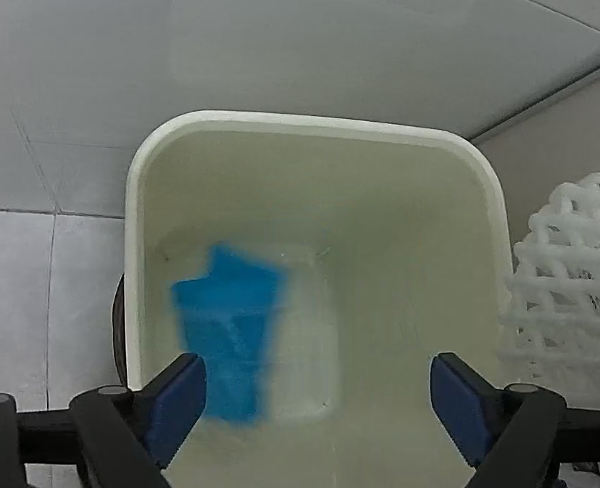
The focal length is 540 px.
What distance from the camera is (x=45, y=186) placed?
469 millimetres

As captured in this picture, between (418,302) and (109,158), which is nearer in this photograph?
(418,302)

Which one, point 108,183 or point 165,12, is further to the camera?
point 108,183

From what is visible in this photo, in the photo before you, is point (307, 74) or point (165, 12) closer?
point (165, 12)

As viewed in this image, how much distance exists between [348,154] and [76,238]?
0.412 m

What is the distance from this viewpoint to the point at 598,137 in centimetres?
25.9

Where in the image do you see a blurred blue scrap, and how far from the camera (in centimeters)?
[228, 326], 38.4 centimeters

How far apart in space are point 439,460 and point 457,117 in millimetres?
223

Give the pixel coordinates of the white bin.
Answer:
(149, 180)

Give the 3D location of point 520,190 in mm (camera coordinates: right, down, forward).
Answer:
(142, -35, 321)

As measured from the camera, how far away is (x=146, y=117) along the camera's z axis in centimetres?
33.6

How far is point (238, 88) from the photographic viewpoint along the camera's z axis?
302 millimetres

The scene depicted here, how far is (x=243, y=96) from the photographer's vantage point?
312 millimetres

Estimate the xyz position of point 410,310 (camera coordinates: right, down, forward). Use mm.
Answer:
(74, 45, 350)

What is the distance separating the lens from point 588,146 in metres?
0.266

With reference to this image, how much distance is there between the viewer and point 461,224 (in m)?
0.296

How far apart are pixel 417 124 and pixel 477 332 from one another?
0.487 ft

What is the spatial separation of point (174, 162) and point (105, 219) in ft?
1.199

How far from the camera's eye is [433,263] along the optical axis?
1.064 ft
